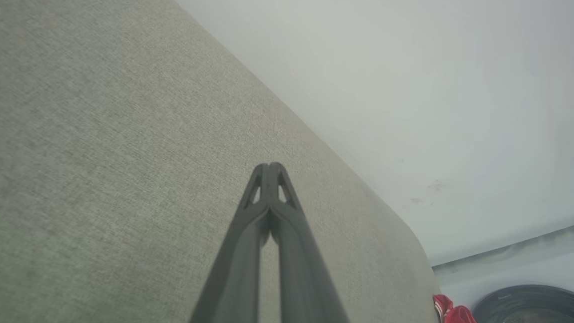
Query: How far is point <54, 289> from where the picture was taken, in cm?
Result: 11.6 centimetres
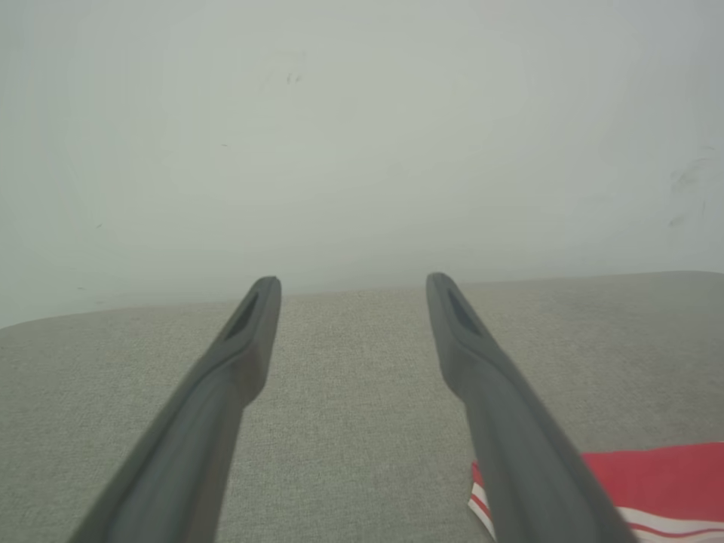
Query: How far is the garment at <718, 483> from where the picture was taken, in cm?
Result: 24.0 centimetres
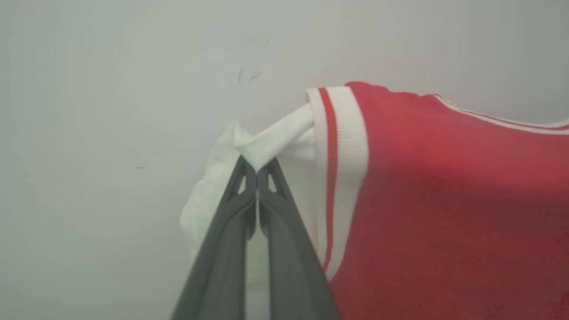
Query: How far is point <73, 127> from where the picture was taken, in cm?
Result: 25.3 centimetres
